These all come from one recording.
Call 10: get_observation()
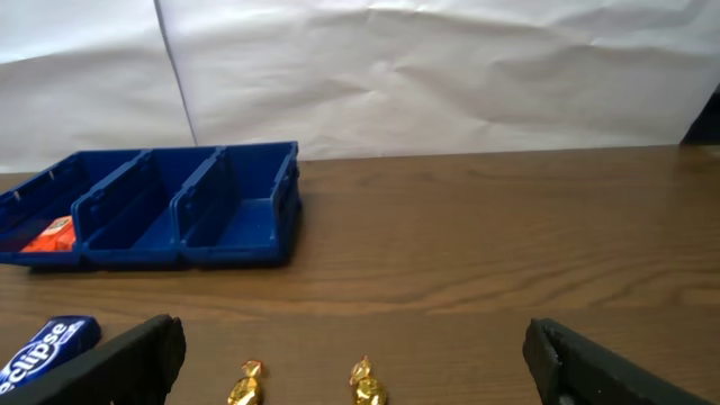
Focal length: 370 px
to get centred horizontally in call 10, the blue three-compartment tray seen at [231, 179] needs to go right.
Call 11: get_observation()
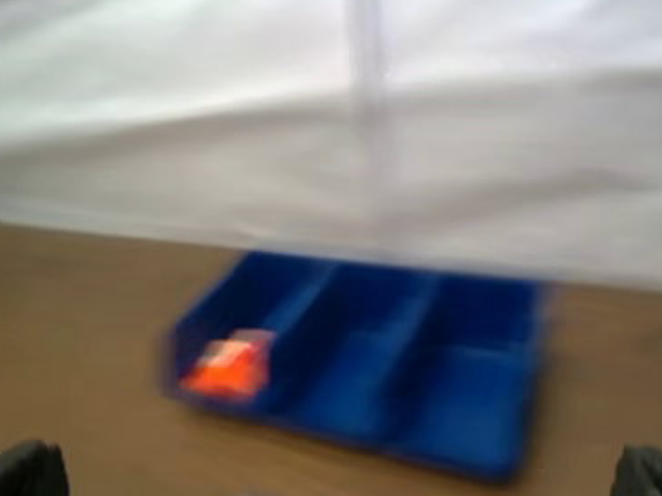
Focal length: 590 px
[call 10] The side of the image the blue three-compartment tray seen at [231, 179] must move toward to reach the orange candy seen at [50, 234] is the left.
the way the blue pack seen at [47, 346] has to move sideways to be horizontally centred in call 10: right.
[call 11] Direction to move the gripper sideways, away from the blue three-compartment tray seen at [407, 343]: left.
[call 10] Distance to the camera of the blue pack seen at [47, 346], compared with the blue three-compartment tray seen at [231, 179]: closer.
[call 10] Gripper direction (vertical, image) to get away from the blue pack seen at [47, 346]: up.
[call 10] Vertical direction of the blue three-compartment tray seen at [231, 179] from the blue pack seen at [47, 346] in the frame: up
